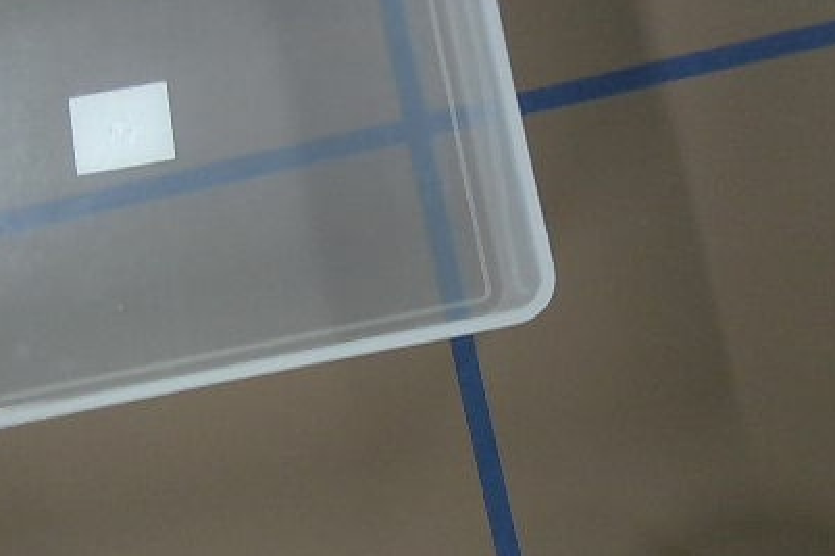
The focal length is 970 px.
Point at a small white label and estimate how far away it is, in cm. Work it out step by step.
Position in the image: (121, 128)
Edges: (73, 136), (171, 120)
Span in the image = sqrt((171 - 73)^2 + (136 - 120)^2) = 99 px
Real span: about 4.5 cm
Depth = focal length * real span / span in the image = 970 * 4.5 / 99 = 44.1 cm
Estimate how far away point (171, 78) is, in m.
0.427
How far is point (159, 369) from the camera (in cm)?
41.6
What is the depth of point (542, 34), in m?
0.416
